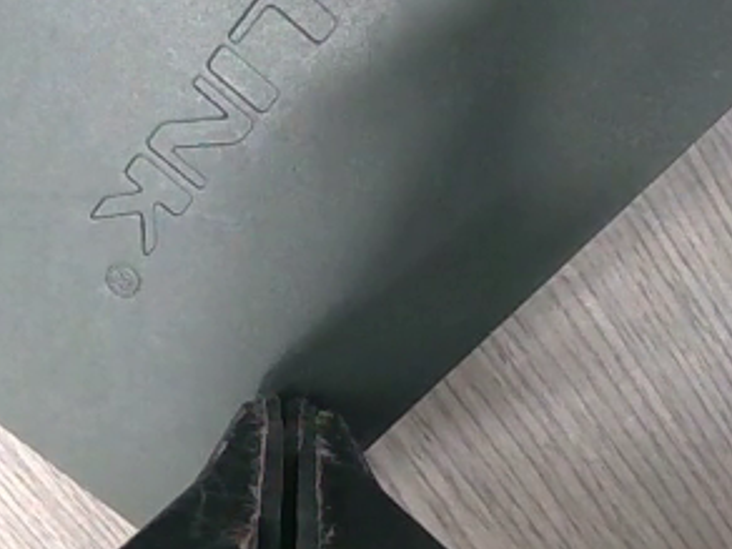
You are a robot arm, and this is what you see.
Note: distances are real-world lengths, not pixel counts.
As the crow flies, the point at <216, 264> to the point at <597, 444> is 8.0 centimeters.
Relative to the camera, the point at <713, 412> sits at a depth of 17.7 centimeters.
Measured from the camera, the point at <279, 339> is 14.9 centimeters away.
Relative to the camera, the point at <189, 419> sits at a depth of 15.6 centimeters.
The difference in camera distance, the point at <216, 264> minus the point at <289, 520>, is 4.3 centimeters.
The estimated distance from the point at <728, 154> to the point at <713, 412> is 4.7 centimeters.
